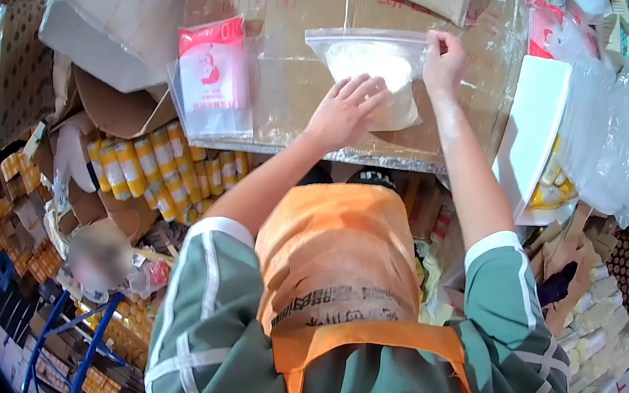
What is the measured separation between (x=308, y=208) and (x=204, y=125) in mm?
395

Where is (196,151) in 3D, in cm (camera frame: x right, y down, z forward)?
(-54.7, -20.0, 104.7)

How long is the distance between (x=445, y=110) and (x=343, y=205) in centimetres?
30.5

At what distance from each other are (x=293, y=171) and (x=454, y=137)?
0.259 m

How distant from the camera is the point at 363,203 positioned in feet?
1.874

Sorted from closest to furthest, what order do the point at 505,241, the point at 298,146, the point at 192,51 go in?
1. the point at 505,241
2. the point at 298,146
3. the point at 192,51

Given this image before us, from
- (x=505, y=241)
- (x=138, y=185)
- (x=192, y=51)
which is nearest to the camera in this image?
(x=505, y=241)

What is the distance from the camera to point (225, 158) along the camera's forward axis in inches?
49.88

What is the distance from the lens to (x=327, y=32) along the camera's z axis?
37.1cm

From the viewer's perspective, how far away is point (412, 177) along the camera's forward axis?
3.275 feet

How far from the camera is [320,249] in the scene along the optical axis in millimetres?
465

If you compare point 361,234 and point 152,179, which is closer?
point 361,234

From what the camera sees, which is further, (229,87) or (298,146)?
(229,87)

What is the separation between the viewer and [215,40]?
0.484m

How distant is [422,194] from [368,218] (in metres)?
0.548

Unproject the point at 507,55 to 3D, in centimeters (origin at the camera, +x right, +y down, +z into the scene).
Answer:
(51.3, -37.3, 43.6)

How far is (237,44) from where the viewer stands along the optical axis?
0.505 m

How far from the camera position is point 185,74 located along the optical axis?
551mm

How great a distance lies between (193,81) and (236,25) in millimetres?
190

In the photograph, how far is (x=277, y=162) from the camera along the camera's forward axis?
1.260ft

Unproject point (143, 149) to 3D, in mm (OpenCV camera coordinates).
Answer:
(-706, -180, 835)

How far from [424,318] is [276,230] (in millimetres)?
1266

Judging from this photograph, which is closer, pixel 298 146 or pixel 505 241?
pixel 505 241
